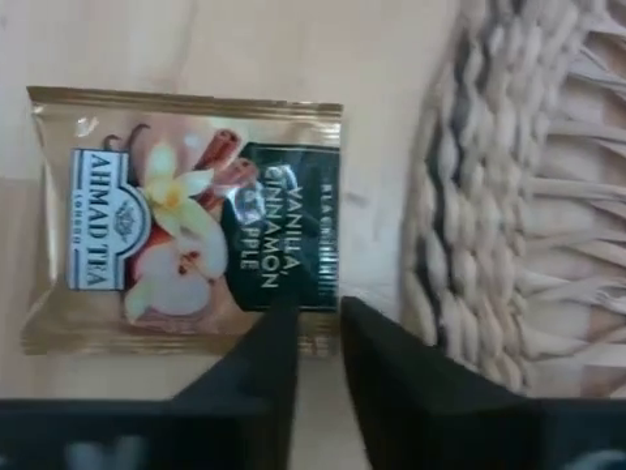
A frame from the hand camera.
1. Need depth of the point at x=18, y=355 from the camera.
1) 86 millimeters 2) 41 millimeters 3) 28 millimeters 4) 59 millimeters
1)
2. The point at x=14, y=367 closer than 200 millimeters to the lens?
1) No 2) Yes
2)
3. does the point at x=93, y=252 exceed 30 millimeters in distance from the camera
1) No 2) Yes
2)
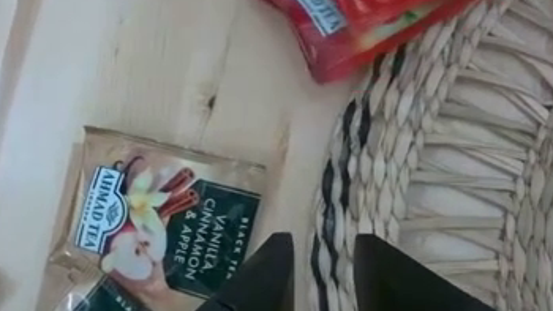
4. Need depth of the point at x=395, y=125 from the camera.
1) 264 millimeters 2) 185 millimeters 3) 130 millimeters 4) 91 millimeters
2)
5. The point at x=410, y=146 closer than 400 millimeters to the lens?
1) No 2) Yes
2)
6. does the point at x=323, y=81 exceed 90 millimeters in distance from the camera
1) Yes 2) No
1)
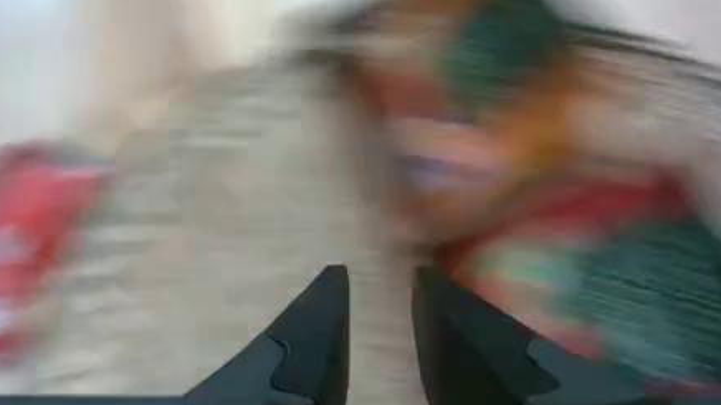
7. Need depth of the point at x=96, y=113 from the camera.
1) 291 millimeters 2) 467 millimeters
1)
8. The point at x=32, y=35 closer than 170 millimeters to the lens?
1) No 2) Yes
1)
9. does the point at x=184, y=68 exceed 200 millimeters in distance from the camera
1) No 2) Yes
2)
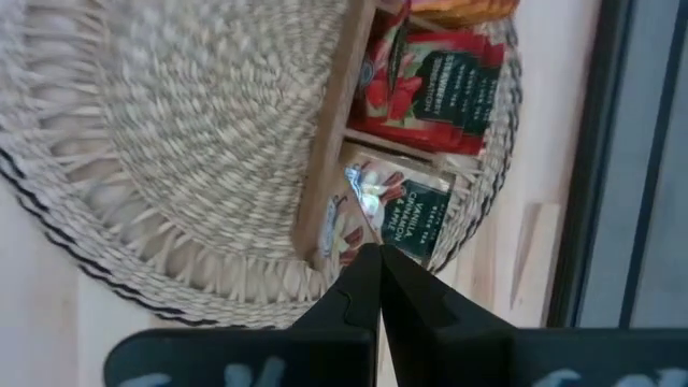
10. Need depth of the point at x=524, y=138 from the camera.
1) 1290 millimeters 2) 305 millimeters 3) 627 millimeters
2)
11. The point at x=321, y=229 closer than 400 millimeters to the lens?
1) No 2) Yes
2)
12. does the point at x=354, y=238 exceed 90 millimeters in distance from the camera
1) Yes 2) No
1)
